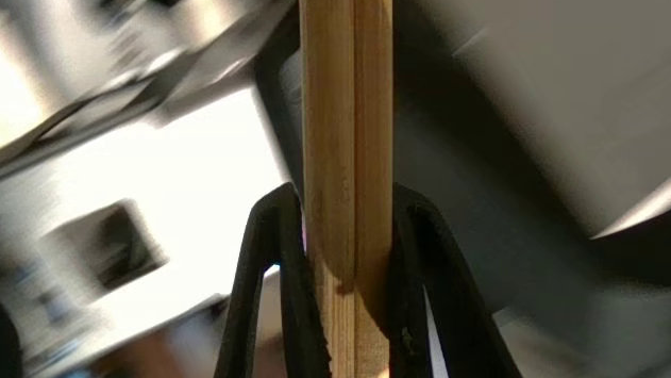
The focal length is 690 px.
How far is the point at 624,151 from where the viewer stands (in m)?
0.176

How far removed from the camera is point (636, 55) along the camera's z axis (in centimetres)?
16.9

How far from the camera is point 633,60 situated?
0.170 metres

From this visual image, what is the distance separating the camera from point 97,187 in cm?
38.0
